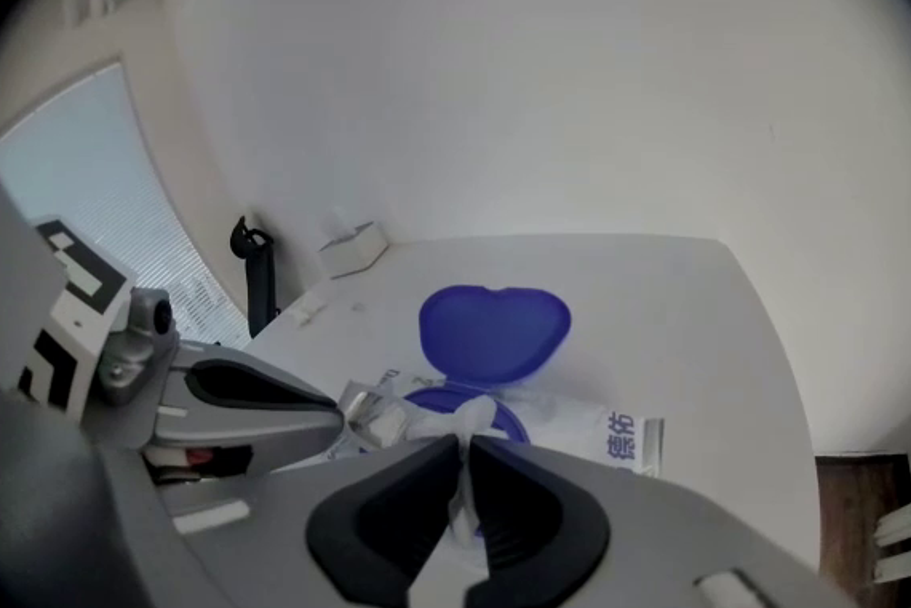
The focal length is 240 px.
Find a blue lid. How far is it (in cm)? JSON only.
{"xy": [485, 338], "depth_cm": 16.5}
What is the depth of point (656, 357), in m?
0.166
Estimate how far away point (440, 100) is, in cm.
29.3
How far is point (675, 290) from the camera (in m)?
0.209
